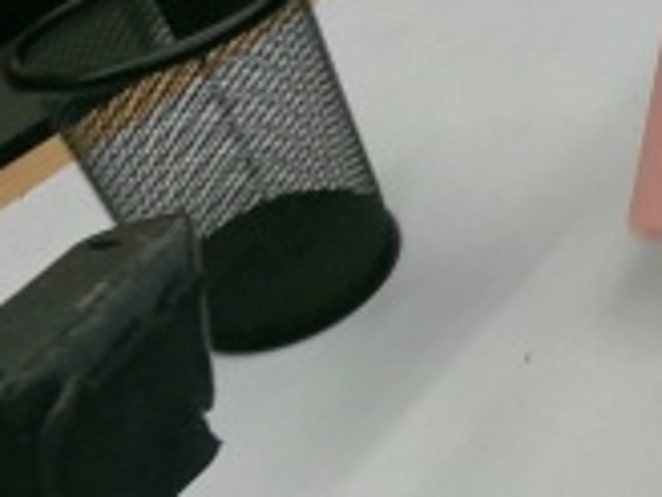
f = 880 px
How much is the distance from the spot at (506, 42) to the spot at (413, 147), in cm?
~9.0 centimeters
Camera-to-spot at (236, 139) range, in cm?
~24.4 centimeters
Depth reading at the spot at (494, 321), in cm?
~25.4 centimeters
From the viewpoint of this shot, is the spot at (54, 187) under 20 centimeters away? (yes/no)
no
